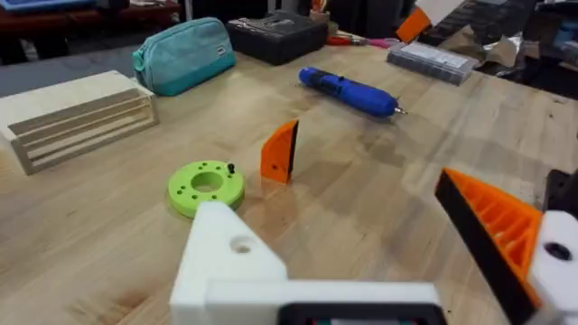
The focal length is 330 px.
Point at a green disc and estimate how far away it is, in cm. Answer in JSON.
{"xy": [203, 181], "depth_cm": 41.0}
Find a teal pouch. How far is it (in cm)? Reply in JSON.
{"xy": [185, 54], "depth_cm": 60.2}
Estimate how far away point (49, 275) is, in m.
0.301
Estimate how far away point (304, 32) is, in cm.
78.8
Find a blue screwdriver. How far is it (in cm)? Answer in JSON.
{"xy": [368, 98], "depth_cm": 58.7}
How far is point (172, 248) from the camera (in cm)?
33.7
